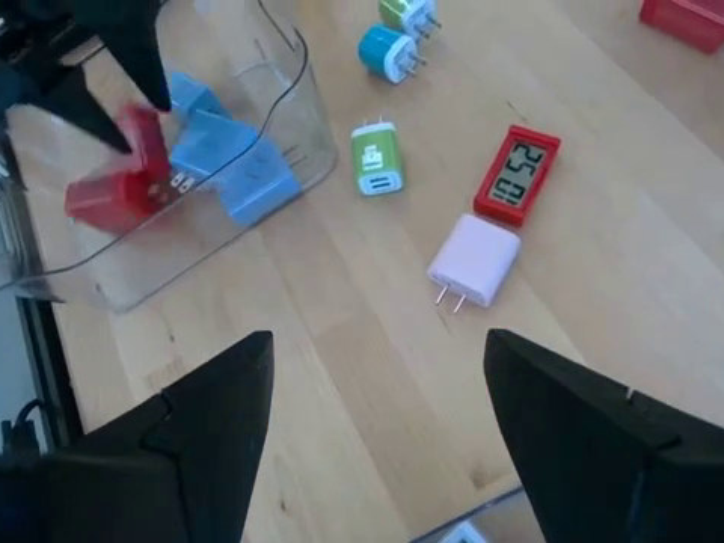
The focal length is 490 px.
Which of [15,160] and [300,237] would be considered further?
[15,160]

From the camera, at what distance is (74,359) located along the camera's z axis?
1.246ft

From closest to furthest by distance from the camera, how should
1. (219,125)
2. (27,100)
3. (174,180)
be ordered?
(27,100), (219,125), (174,180)

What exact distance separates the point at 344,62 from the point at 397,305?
21.5cm

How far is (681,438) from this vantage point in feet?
0.204

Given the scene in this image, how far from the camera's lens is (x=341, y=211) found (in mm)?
364

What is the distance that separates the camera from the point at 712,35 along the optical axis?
321 mm

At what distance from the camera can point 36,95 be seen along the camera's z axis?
0.253m

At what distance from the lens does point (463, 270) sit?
303mm

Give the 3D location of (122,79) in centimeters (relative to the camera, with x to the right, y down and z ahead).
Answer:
(-23.5, -18.9, 46.6)

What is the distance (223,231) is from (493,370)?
30.0 cm

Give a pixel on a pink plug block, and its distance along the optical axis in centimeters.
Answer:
[475, 260], 30.3 centimeters

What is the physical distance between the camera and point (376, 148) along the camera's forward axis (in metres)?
0.337

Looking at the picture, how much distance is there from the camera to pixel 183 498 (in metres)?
0.059

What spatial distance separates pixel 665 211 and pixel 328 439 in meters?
0.256

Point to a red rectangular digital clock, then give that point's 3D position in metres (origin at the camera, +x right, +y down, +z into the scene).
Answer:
(518,171), at (0.103, -0.067, 0.329)

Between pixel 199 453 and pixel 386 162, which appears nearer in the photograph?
pixel 199 453

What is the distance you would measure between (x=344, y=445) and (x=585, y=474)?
25.6 centimetres

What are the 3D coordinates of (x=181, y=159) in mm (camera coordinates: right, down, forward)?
(-129, -80, 342)
